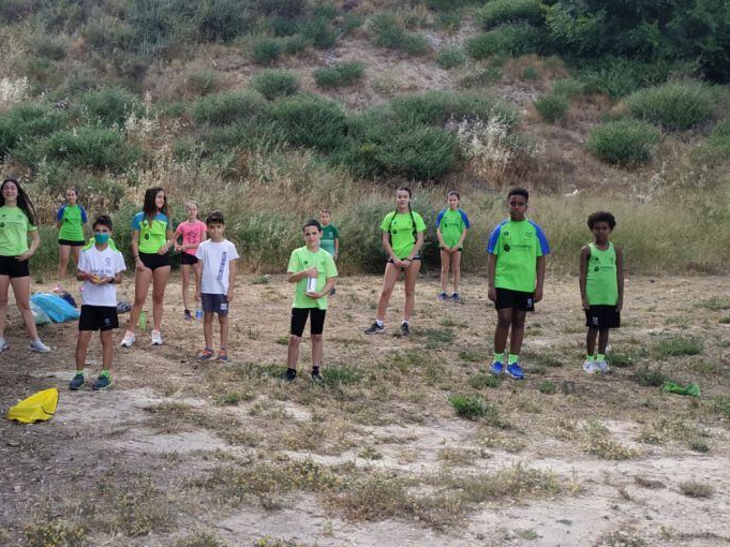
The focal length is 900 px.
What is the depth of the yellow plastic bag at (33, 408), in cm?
646.9
